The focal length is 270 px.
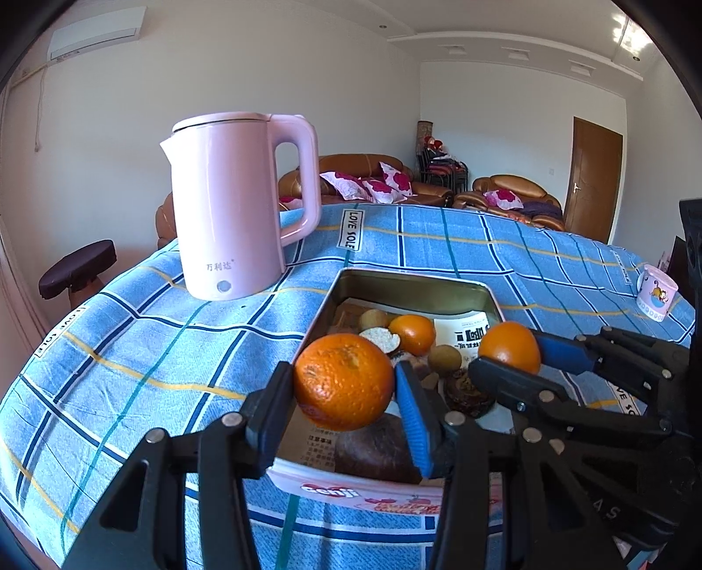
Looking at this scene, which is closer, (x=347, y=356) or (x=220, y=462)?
(x=220, y=462)

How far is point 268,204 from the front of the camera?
29.6 centimetres

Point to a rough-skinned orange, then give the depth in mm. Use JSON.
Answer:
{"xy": [343, 380], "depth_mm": 104}

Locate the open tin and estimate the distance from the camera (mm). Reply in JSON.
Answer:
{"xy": [413, 287], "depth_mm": 262}

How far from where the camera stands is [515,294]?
30.2 cm

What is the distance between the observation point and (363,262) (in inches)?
14.33

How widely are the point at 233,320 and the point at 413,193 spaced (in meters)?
3.254

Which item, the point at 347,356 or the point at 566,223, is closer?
the point at 347,356

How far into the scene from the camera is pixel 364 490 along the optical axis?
0.095 m

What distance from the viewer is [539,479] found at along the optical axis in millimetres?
44

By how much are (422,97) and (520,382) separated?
5046 millimetres

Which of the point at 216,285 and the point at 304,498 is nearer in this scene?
the point at 304,498

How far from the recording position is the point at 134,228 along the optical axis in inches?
59.20

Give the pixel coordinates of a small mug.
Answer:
[657,298]

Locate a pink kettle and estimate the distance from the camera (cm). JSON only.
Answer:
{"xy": [237, 206], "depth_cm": 26.6}

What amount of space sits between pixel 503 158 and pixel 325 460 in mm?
4480

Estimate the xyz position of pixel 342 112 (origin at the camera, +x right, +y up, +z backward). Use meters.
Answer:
(-0.002, 2.176, -2.573)

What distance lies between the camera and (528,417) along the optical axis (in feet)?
0.278

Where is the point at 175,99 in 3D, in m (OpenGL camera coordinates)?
(-1.278, 1.527, -1.305)

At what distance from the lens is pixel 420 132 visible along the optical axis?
3755mm

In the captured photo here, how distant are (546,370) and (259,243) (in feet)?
1.094
